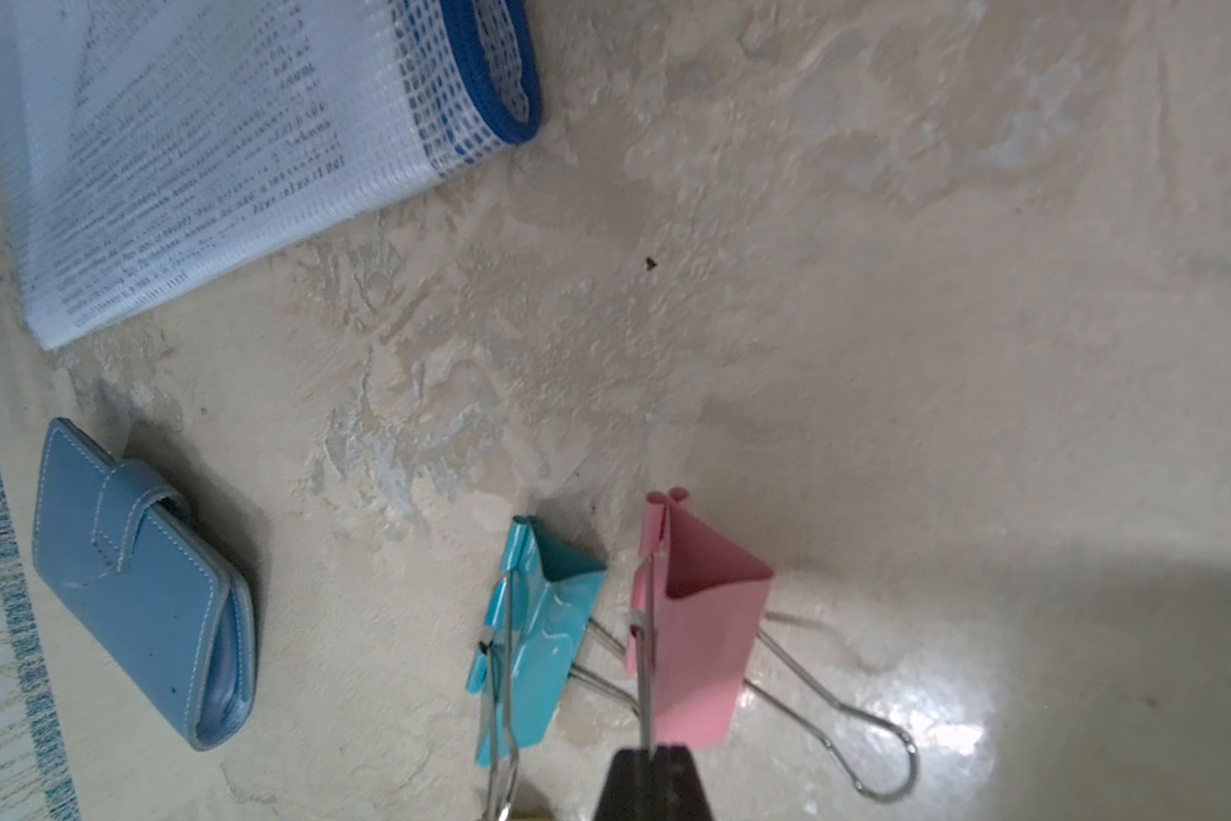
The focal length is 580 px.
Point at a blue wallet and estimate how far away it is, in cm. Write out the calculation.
Location: (160, 599)
Edge pixels: (42, 459), (253, 696)
Apparent span = √((253 - 42)² + (696 - 459)²) = 317 px
Real span ≈ 11.0 cm
Depth = focal length × real span / apparent span = 580 × 11.0 / 317 = 20.1 cm
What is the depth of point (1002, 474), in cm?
9.8
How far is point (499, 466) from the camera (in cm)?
14.1
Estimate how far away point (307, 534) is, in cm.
17.4
